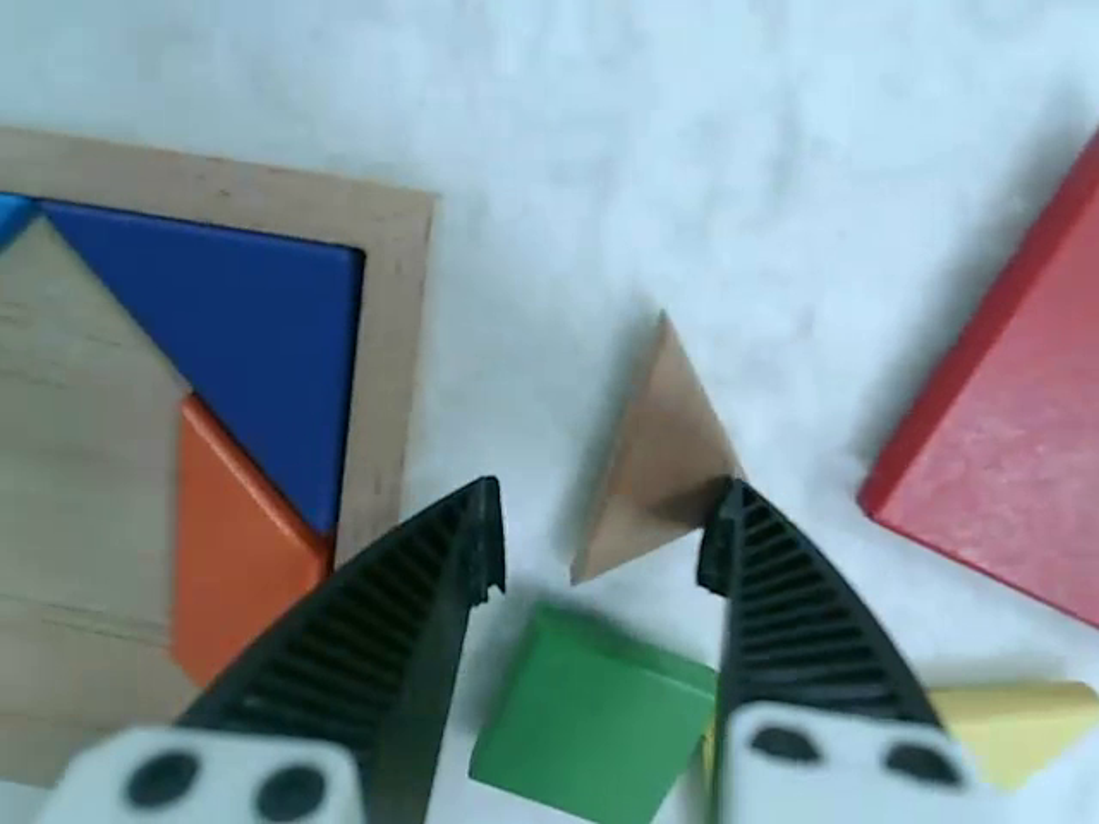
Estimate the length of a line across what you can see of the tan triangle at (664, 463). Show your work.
True size ~ 1.8 cm
Edges: (610, 446), (720, 482)
Size in the image = sqrt((720 - 610)**2 + (482 - 446)**2) = 116 px
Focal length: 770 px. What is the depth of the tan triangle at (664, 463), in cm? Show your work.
Depth = focal length * true size / size in the image = 770 * 1.8 / 116 = 11.9 cm
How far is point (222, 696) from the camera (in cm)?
8.3
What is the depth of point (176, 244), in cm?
11.5
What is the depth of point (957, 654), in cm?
13.0
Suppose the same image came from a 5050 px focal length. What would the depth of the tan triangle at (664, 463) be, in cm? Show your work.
Depth = focal length * true size / size in the image = 5050 * 1.8 / 116 = 78.4 cm
